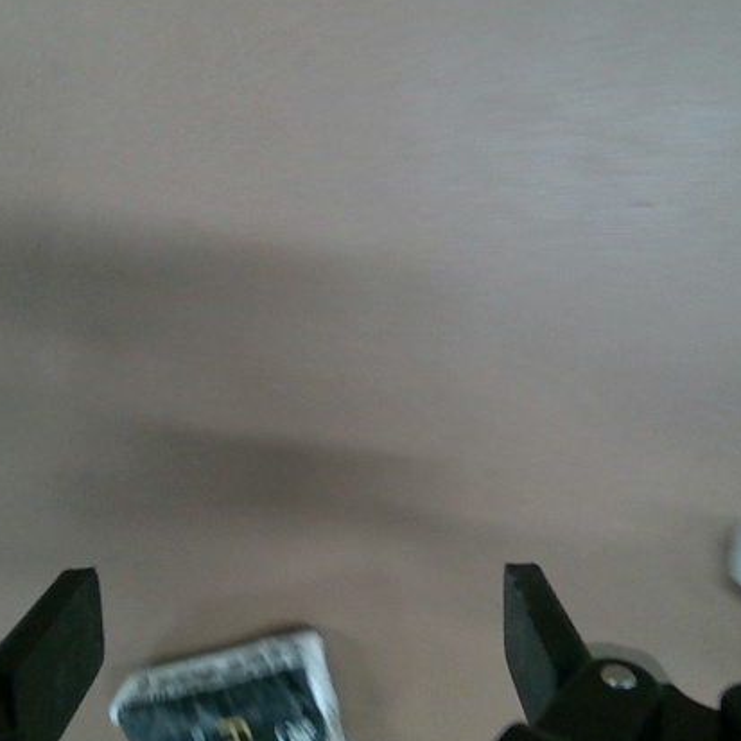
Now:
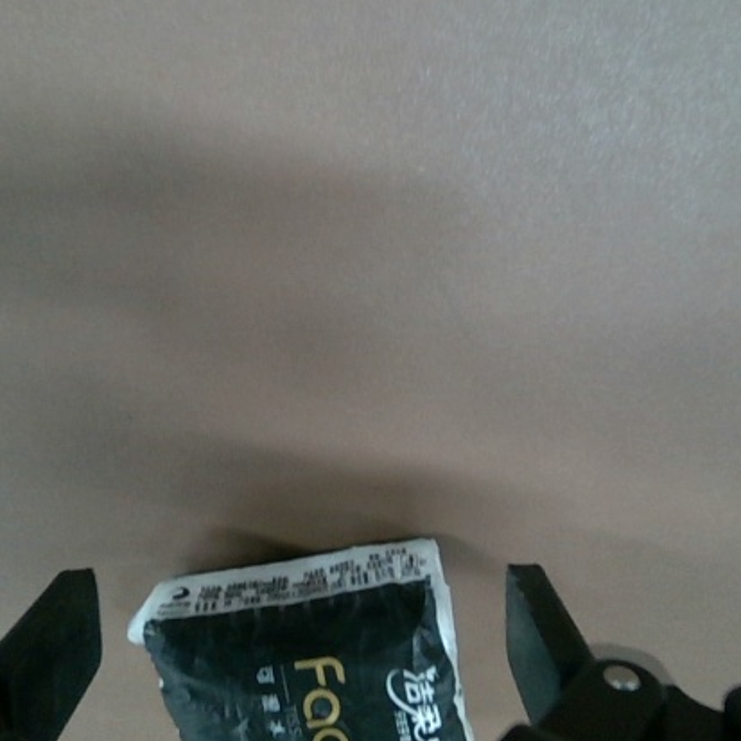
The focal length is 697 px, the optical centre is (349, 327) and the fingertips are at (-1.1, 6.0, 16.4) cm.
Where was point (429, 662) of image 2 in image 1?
[308, 720]
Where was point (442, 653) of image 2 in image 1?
[318, 714]
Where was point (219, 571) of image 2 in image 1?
[172, 663]
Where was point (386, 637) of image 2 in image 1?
[279, 705]
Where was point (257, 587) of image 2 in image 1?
[194, 672]
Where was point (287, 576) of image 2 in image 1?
[216, 665]
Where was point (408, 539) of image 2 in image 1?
[297, 630]
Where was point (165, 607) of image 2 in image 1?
[133, 697]
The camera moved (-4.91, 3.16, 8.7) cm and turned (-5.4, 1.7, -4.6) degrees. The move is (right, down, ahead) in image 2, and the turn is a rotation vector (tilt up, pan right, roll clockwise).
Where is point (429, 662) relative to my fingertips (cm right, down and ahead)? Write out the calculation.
Same point in image 1: (308, 720)
Lens distortion: small
With the camera's turn undone = (308, 720) rotated by (5.4, -1.7, 4.6) degrees = (262, 633)
Disparity in x = 262 - 429 = -167 px
Pixels from centre = 262 - 349 = -87 px
Depth = (focal length * move right - pixels from centre * move ahead) / disparity = (697 * (-4.91) - (-87) * 8.7) / (-167) = (-3422.27 - (-756.9)) / (-167) = -2665.37 / (-167) = 16.0 cm
Right of the camera = (x - centre x) * depth / focal length = (429 - 349) * 16.0 / 697 = 1.8 cm
Down from the camera = (y - centre y) * depth / focal length = (662 - 327) * 16.0 / 697 = 7.7 cm
Offset = (right, down, depth) - fingertips = (1.8, 7.7, 16.0) - (-1.1, 6.0, 16.4) = (2.9, 1.7, -0.4) cm
Is that point where the fingertips would close? maybe
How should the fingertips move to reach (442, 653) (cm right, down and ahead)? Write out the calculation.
Same point in image 1: (318, 714)
Lens distortion: small
With the camera's turn undone = (318, 714) rotated by (5.4, -1.7, 4.6) degrees = (272, 629)
Disparity in x = 272 - 442 = -170 px
Pixels from centre = 272 - 349 = -77 px
Depth = (focal length * move right - pixels from centre * move ahead) / disparity = (697 * (-4.91) - (-77) * 8.7) / (-170) = (-3422.27 - (-669.9)) / (-170) = -2752.37 / (-170) = 16.2 cm
Right of the camera = (x - centre x) * depth / focal length = (442 - 349) * 16.2 / 697 = 2.2 cm
Down from the camera = (y - centre y) * depth / focal length = (653 - 327) * 16.2 / 697 = 7.6 cm
Offset = (right, down, depth) - fingertips = (2.2, 7.6, 16.2) - (-1.1, 6.0, 16.4) = (3.3, 1.6, -0.2) cm
Is that point where the fingertips would close? maybe
